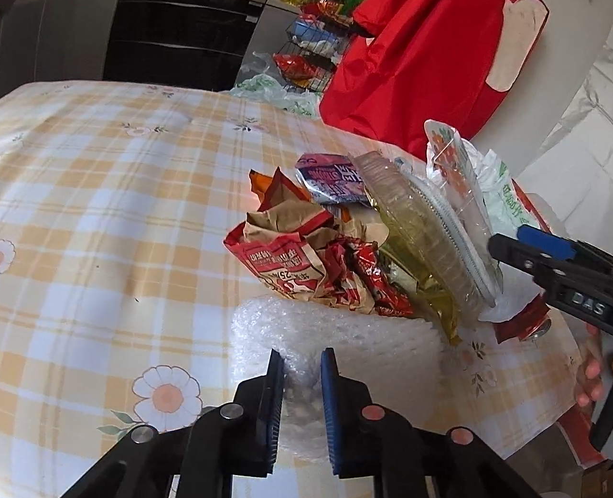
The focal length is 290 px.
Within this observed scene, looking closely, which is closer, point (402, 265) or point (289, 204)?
point (402, 265)

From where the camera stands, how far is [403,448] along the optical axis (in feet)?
0.186

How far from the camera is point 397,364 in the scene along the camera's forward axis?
0.139 metres

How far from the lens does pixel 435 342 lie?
0.154 meters

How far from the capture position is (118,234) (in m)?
0.187

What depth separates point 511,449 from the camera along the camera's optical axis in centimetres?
18.5

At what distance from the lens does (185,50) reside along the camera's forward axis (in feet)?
4.544

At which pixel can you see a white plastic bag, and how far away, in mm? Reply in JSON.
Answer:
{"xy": [503, 201], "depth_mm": 279}

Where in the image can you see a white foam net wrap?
(350, 344)

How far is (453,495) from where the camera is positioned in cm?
4.3

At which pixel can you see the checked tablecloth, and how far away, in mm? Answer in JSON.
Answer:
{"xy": [63, 258], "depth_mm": 152}

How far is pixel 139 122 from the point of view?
309 mm

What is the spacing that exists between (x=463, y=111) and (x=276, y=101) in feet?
2.446

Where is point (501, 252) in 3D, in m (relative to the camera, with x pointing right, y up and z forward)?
(0.137, 0.001, 0.174)

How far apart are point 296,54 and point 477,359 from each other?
4.812 feet

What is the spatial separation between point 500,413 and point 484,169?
263mm

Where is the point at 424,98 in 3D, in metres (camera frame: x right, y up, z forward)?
(0.241, 0.316, 0.516)

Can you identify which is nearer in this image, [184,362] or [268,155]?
[184,362]

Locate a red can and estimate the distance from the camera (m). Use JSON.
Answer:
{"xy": [536, 320], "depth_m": 0.249}

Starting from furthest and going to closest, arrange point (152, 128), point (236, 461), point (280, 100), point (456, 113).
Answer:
point (280, 100) > point (456, 113) > point (152, 128) > point (236, 461)

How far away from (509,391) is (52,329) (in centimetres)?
40.7
